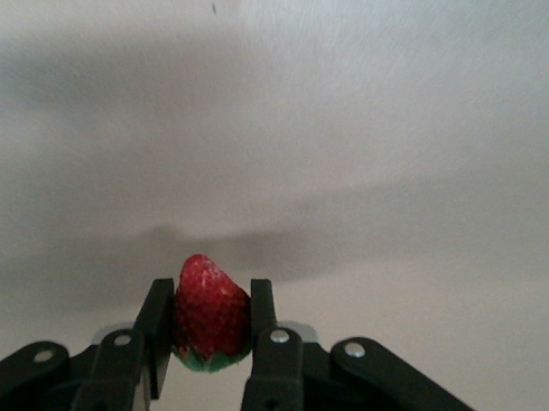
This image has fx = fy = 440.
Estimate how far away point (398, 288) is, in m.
0.206
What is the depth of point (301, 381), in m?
0.094
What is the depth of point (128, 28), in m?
0.170
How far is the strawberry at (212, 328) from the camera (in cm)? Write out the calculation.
Physical size ≈ 3.6 cm
Edge pixels: (212, 261), (212, 371)
Size in pixels = 371 − 261 = 110 px
Depth = focal length × physical size ÷ size in pixels = 440 × 3.6 ÷ 110 = 14.4 cm
